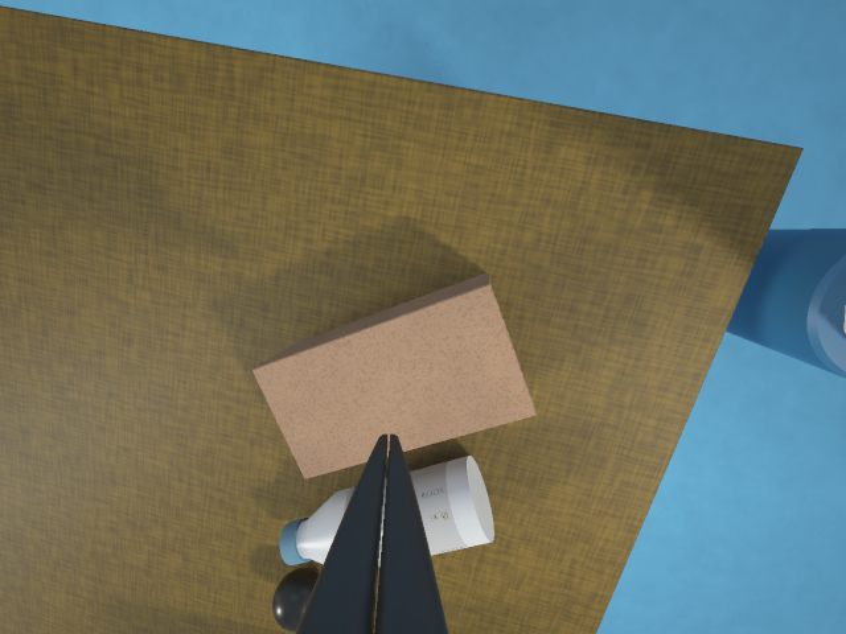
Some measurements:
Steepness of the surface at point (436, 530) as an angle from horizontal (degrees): 9
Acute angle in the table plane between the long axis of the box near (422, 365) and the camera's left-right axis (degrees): 21
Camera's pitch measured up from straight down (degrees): 15
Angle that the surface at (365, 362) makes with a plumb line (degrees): 90
